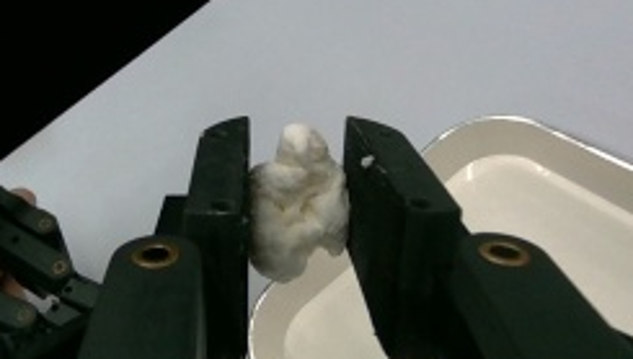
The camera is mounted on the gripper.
Query: depth of the spot at [574, 267]
Result: 21.3 cm
Query: depth of the spot at [370, 32]
Result: 36.6 cm
Query: depth of the spot at [272, 114]
Result: 35.3 cm
Query: depth of the spot at [350, 282]
Result: 24.8 cm
Query: depth of the spot at [195, 21]
Result: 50.3 cm
Query: depth of the spot at [83, 259]
Result: 34.1 cm
Query: Using depth, how far is the spot at [272, 114] from the spot at [257, 34]?
Result: 11.1 cm
